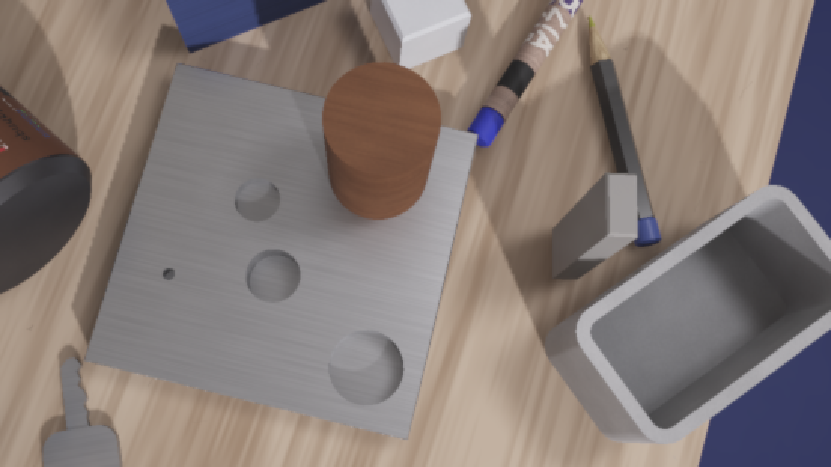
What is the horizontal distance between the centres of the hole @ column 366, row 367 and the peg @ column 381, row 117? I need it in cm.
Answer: 7.4
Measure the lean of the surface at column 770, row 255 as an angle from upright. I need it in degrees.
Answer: 0
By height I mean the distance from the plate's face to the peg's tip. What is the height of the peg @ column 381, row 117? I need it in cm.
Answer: 5.5
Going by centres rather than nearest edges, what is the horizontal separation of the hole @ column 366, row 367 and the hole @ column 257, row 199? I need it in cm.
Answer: 7.5
